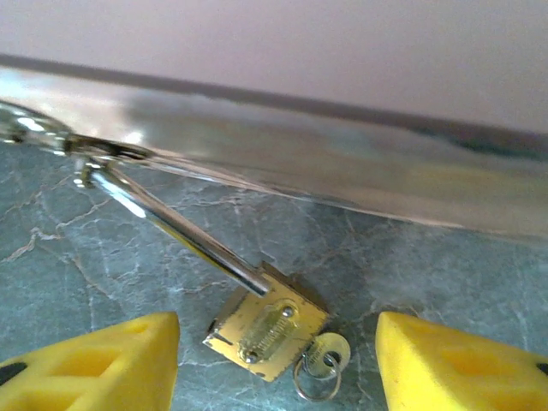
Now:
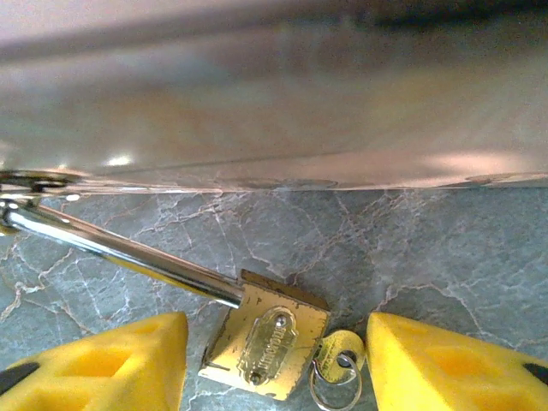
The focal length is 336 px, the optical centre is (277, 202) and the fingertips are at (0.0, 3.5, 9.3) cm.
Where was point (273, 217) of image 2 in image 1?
[286, 220]
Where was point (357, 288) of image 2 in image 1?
[347, 297]
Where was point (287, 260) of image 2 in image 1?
[291, 260]
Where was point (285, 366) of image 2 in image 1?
[281, 351]
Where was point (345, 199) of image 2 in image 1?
[352, 218]
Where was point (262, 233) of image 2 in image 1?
[274, 232]
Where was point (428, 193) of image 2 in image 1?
[424, 229]
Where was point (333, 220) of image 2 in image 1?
[339, 234]
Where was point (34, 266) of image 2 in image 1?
[54, 216]
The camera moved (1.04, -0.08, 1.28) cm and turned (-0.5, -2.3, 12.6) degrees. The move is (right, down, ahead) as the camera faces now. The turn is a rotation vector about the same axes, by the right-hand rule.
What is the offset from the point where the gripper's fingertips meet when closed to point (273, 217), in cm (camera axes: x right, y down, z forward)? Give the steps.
In image 1: (286, 220)
Lens distortion: small
Corrected for the turn = (286, 220) rotated by (0.5, 2.3, -12.6) degrees = (303, 213)
Parallax in x = 303 − 273 = 30 px
Pixels from centre = 303 − 277 = 26 px
Depth = (focal length × move right − pixels from centre × move ahead) ÷ parallax = (336 × 1.04 − 26 × 1.28) ÷ 30 = (349.44 − 33.28) ÷ 30 = 316.16 ÷ 30 = 10.5 cm
Right of the camera = (x − centre x) × depth ÷ focal length = (273 − 277) × 10.5 ÷ 336 = -0.1 cm
Down from the camera = (y − centre y) × depth ÷ focal length = (217 − 202) × 10.5 ÷ 336 = 0.5 cm
Offset = (right, down, depth) − fingertips = (-0.1, 0.5, 10.5) − (0.0, 3.5, 9.3) = (-0.1, -3.0, 1.2) cm
Between the fingers? no
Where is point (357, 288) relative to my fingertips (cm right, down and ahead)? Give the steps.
In image 1: (347, 297)
Lens distortion: small
Corrected for the turn = (347, 297) rotated by (0.5, 2.3, -12.6) degrees = (380, 276)
Parallax in x = 380 − 357 = 23 px
Pixels from centre = 380 − 277 = 103 px
Depth = (focal length × move right − pixels from centre × move ahead) ÷ parallax = (336 × 1.04 − 103 × 1.28) ÷ 23 = (349.44 − 131.84) ÷ 23 = 217.6 ÷ 23 = 9.5 cm
Right of the camera = (x − centre x) × depth ÷ focal length = (357 − 277) × 9.5 ÷ 336 = 2.3 cm
Down from the camera = (y − centre y) × depth ÷ focal length = (288 − 202) × 9.5 ÷ 336 = 2.4 cm
Offset = (right, down, depth) − fingertips = (2.3, 2.4, 9.5) − (0.0, 3.5, 9.3) = (2.3, -1.1, 0.2) cm
Between the fingers? maybe
